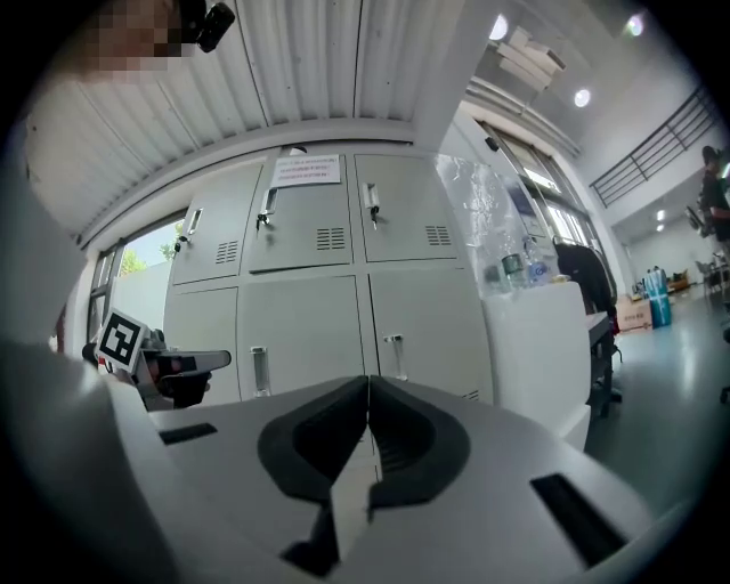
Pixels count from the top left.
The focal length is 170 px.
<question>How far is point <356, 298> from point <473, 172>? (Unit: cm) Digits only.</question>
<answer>81.3</answer>
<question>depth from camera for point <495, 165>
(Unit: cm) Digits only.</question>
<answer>131.9</answer>
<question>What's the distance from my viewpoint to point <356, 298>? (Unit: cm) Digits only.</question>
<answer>38.7</answer>
